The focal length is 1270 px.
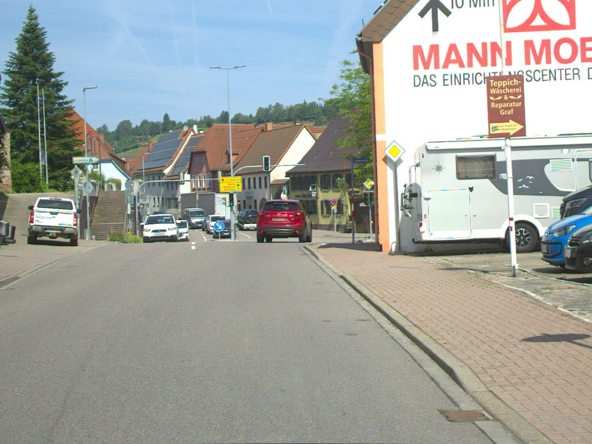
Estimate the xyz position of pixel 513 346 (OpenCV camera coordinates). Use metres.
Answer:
(2.09, 1.19, 12.19)

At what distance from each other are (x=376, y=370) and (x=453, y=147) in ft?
64.1

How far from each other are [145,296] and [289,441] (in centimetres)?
1209

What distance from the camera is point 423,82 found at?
33228mm

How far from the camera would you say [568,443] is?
8014 millimetres

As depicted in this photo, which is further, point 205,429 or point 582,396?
point 582,396

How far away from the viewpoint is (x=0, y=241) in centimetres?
3868

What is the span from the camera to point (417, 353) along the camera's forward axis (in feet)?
42.1

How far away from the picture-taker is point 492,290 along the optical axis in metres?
17.8

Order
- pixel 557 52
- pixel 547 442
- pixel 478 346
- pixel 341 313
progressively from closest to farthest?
pixel 547 442, pixel 478 346, pixel 341 313, pixel 557 52

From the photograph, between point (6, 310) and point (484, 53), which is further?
point (484, 53)

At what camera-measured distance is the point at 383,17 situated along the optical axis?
33.5 metres

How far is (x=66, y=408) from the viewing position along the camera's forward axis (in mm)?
9368

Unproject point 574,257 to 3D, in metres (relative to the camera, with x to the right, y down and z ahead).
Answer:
(4.34, 0.55, 19.74)

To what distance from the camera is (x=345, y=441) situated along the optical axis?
26.8 feet

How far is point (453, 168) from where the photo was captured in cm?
3077

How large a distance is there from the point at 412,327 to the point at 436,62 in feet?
65.3

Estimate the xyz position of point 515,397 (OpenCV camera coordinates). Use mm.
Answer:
(1696, 1345, 9812)

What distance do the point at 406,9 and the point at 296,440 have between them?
85.1 feet

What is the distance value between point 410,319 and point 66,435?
781cm

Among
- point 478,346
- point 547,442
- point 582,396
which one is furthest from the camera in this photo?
point 478,346

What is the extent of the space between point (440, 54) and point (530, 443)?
84.6ft

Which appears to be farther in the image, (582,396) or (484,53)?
(484,53)
